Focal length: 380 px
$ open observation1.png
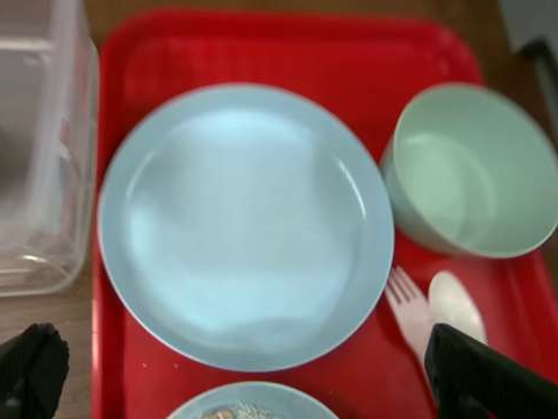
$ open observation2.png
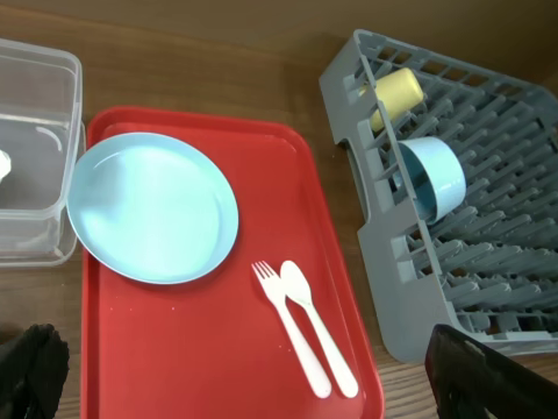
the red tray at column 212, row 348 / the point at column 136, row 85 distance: 36.2 cm
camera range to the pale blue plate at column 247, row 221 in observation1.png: 25.3 cm
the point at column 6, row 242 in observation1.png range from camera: 21.0 cm
